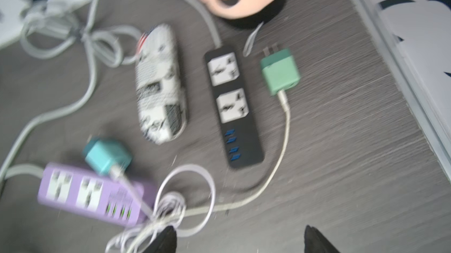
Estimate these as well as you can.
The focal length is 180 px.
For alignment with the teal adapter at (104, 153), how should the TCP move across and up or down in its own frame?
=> 18.7 centimetres to the left / 4.3 centimetres down
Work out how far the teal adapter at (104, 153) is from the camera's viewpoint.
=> 24.2 centimetres
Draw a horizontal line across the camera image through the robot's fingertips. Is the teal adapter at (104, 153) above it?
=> yes
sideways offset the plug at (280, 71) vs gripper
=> 4.9 centimetres to the right
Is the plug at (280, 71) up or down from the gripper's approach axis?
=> up
